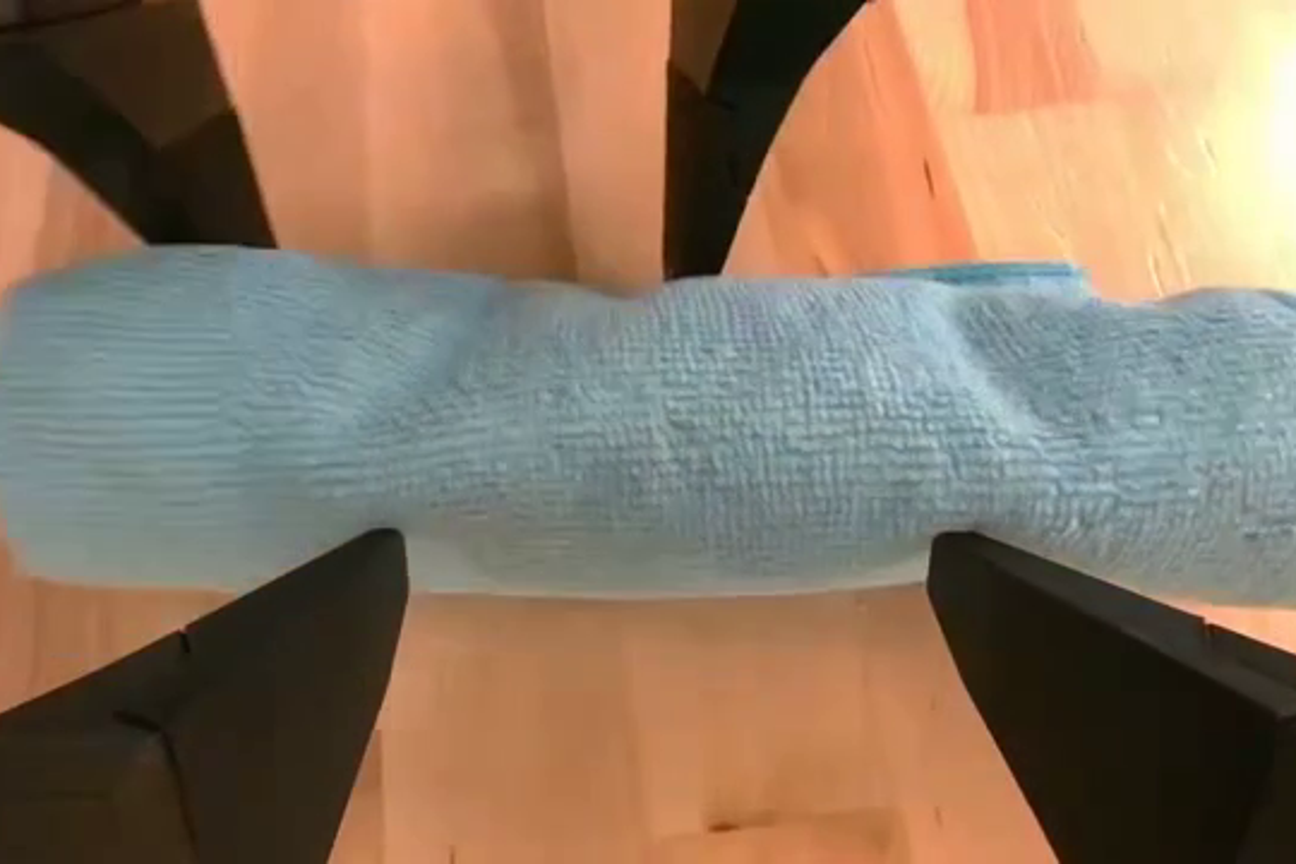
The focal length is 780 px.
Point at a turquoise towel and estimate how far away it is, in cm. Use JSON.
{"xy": [730, 435], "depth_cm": 10.8}
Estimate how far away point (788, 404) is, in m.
0.109
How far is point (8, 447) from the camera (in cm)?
11.3
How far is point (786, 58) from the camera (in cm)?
12.3
